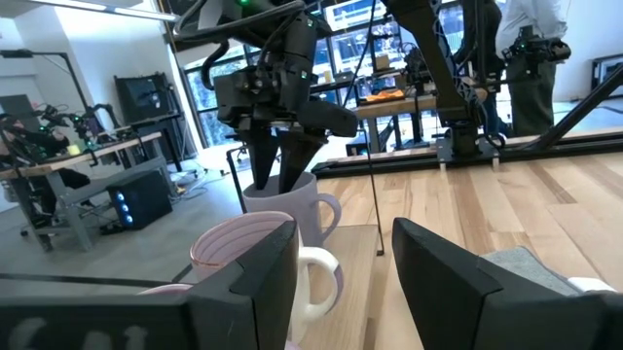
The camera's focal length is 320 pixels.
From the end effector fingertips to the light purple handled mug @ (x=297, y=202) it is 22.9 cm.
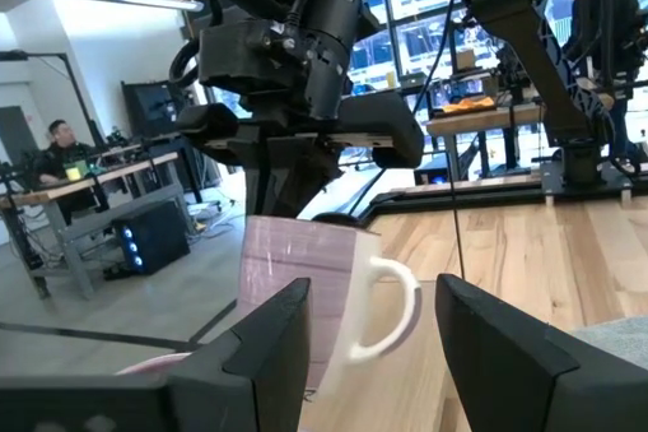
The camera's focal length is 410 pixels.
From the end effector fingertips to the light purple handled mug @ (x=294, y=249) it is 10.4 cm.
